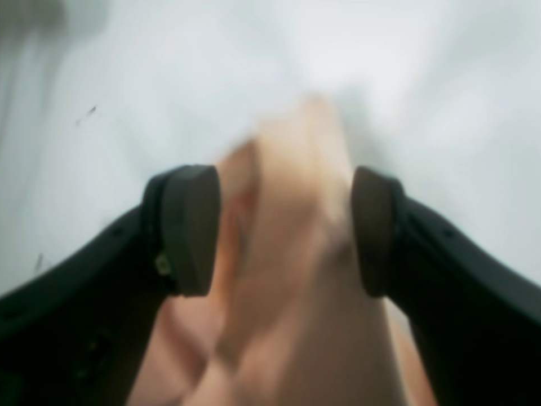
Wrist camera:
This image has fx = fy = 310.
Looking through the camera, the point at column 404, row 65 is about 19 cm away.
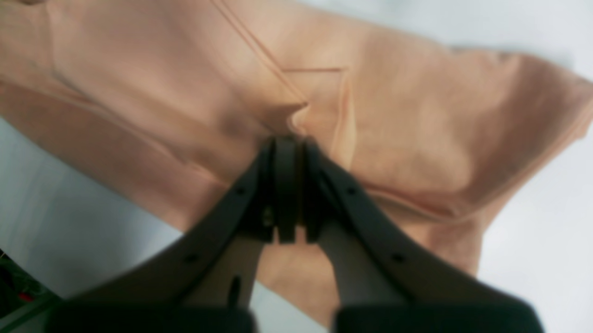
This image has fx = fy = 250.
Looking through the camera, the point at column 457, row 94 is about 13 cm away.
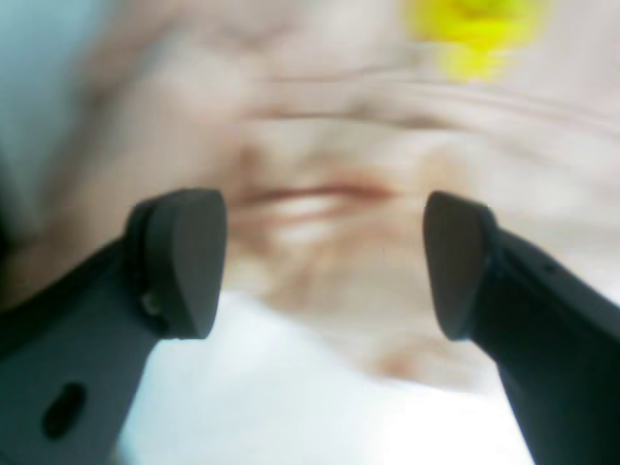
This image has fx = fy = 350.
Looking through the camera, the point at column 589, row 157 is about 21 cm away.
